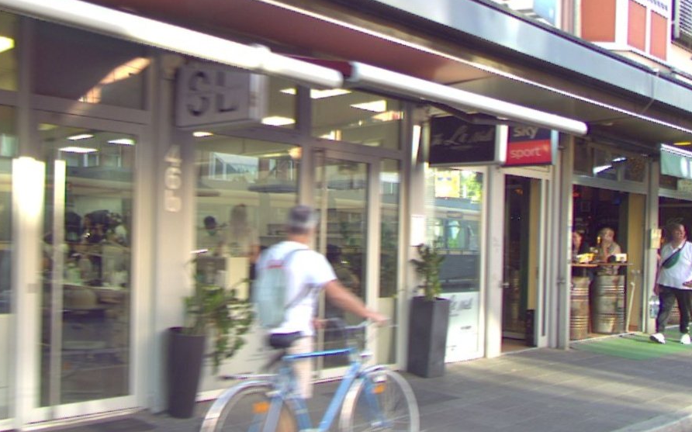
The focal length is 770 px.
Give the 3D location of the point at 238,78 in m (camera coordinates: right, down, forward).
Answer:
(-0.79, -0.96, 5.56)

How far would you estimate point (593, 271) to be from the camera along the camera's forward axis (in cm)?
1270

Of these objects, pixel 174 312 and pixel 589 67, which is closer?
pixel 174 312

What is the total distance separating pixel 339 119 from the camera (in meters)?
11.4

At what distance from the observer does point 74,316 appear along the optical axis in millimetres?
7466

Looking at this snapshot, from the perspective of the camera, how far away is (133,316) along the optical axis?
581 centimetres

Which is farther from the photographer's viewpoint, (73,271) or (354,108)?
(354,108)

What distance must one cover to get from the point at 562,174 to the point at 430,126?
3215 mm

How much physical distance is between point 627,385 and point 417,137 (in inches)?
128

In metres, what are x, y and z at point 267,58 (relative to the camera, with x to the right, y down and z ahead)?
(-0.45, -0.85, 4.35)

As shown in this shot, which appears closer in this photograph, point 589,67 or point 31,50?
point 31,50

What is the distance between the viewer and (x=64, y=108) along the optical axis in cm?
527

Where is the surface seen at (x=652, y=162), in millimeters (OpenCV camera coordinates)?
(4906, -830, 13659)

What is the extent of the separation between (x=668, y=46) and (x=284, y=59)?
9719 mm

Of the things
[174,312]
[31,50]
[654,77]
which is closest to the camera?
[31,50]

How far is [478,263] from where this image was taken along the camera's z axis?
974 centimetres

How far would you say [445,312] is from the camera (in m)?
8.25

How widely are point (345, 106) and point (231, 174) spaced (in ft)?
11.0

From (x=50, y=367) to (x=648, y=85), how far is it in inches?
310

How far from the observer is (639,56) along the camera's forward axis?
11.7 meters

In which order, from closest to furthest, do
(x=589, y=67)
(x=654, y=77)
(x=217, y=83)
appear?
(x=217, y=83), (x=589, y=67), (x=654, y=77)

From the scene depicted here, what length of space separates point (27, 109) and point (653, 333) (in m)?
10.7

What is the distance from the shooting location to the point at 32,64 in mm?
5161
